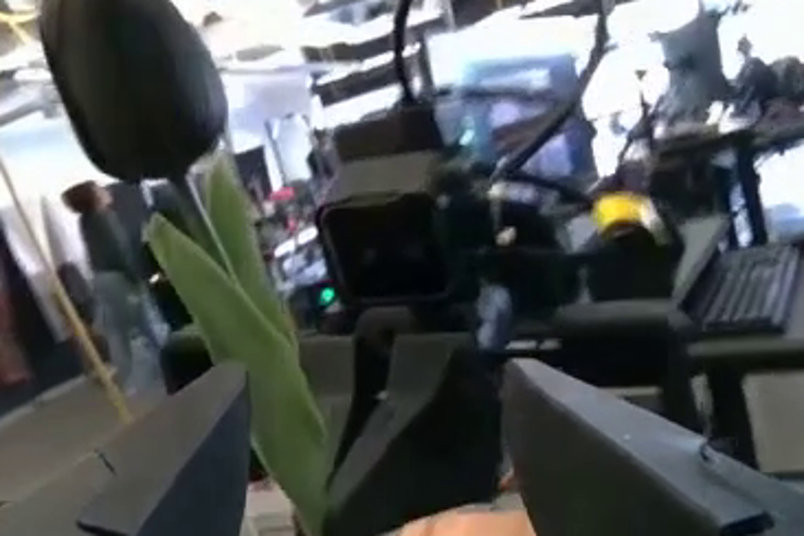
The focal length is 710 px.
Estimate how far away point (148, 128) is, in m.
0.14
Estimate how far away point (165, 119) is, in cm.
14.4
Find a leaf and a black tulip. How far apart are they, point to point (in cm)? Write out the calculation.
Leaf: pixel (225, 201), depth ≈ 15.7 cm
Black tulip: pixel (132, 69), depth ≈ 14.1 cm
Difference across the image ≈ 2.9 cm
Depth difference = 15.7 - 14.1 = 1.6 cm
Straight-line distance = √(difference across the image² + depth difference²) = √(2.9² + 1.6²) = 3.3 cm
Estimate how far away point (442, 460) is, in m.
0.22
